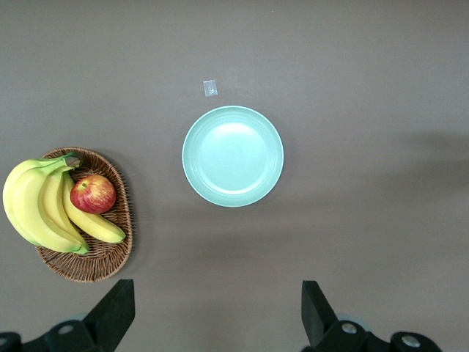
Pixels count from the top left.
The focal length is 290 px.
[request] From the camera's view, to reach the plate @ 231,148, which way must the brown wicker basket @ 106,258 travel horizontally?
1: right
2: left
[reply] 1
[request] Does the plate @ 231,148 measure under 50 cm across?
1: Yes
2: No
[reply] 1
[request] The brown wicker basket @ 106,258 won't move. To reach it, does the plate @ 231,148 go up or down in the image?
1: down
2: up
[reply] 1
